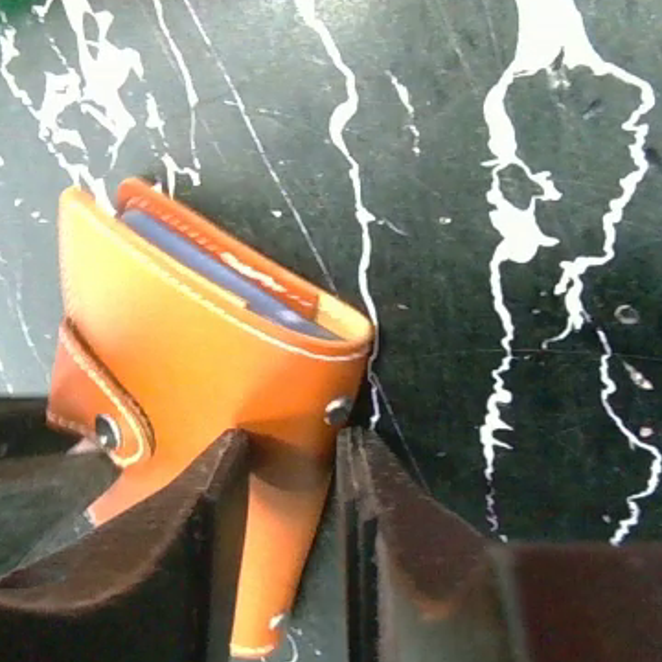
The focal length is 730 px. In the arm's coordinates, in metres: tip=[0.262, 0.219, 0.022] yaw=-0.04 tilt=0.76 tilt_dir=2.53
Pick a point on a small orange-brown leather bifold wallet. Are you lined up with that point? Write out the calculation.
Small orange-brown leather bifold wallet: pixel (173, 355)
Going straight down, the gripper lands at: (293, 443)
Error right in the picture ≈ -0.027 m
Error up in the picture ≈ 0.014 m
Picture right, in the arm's axes = (cos(yaw), sin(yaw)) = (cos(-0.04), sin(-0.04)) = (0.999, -0.040)
Picture up, in the arm's axes = (-sin(yaw), cos(yaw)) = (0.040, 0.999)
Move = error right · picture right + error up · picture up = -0.027 · (0.999, -0.040) + 0.014 · (0.040, 0.999) = (-0.026, 0.015) m
Goal = tip + move = (0.262, 0.219) + (-0.026, 0.015) = (0.236, 0.234) m
Length of the move = √((-0.026)² + 0.015²) = 0.030 m
Lined up (within 0.02 m)? 0.030 ≥ 0.02, so no
